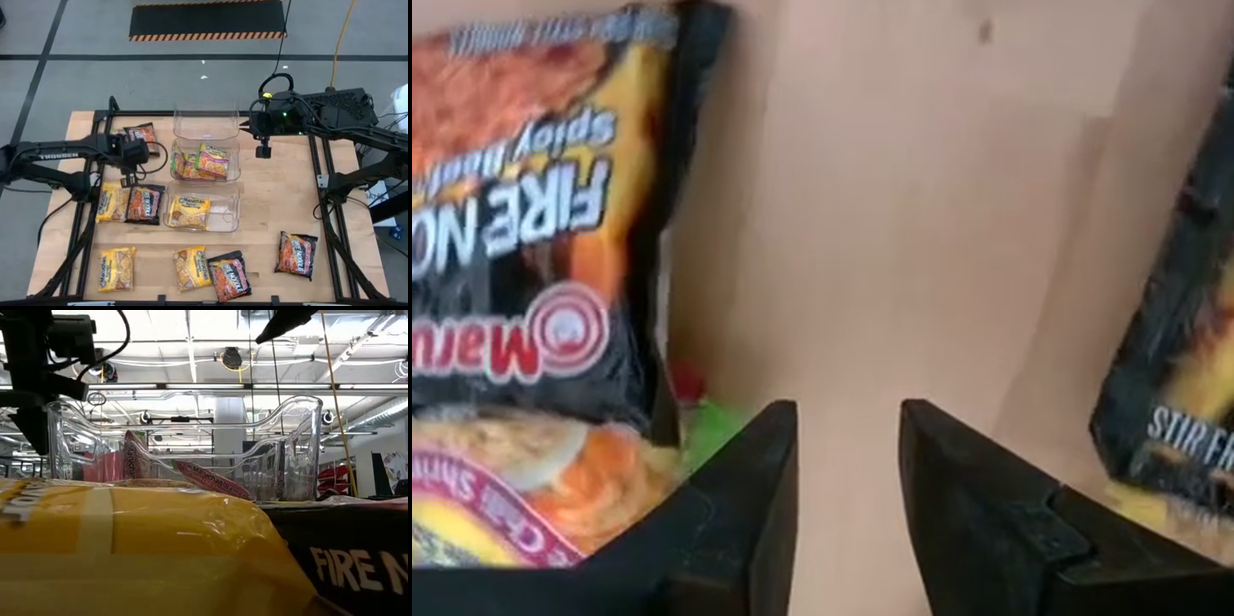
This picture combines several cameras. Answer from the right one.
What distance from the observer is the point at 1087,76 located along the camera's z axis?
0.175m

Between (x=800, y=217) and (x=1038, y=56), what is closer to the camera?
(x=1038, y=56)

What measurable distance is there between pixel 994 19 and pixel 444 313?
16.5 cm

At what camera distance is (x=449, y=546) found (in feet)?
0.674

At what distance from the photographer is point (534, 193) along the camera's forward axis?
0.170 metres

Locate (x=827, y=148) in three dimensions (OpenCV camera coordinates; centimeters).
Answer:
(0.1, -4.6, 19.3)

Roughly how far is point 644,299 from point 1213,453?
0.144 m

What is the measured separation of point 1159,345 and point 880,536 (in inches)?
4.03

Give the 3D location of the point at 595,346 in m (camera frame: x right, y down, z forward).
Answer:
(-0.057, 0.010, 0.162)

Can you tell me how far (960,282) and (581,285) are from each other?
0.339ft

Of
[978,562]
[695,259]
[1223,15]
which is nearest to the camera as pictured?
[978,562]

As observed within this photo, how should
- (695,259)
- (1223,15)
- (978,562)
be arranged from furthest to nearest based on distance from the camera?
(695,259) > (1223,15) > (978,562)

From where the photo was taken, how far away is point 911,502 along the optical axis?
0.328 feet

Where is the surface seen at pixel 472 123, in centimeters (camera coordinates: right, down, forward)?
(-9.6, -5.1, 17.8)

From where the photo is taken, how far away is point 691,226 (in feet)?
0.680

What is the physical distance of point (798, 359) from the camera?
0.680 ft

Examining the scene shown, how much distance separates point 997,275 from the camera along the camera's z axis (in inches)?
7.44

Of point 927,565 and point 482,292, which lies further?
point 482,292

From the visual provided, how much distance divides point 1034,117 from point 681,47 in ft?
0.318

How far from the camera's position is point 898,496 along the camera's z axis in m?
0.208

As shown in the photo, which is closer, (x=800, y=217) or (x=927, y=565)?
(x=927, y=565)

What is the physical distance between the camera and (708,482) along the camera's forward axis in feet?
0.241

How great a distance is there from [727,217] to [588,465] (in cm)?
8.4
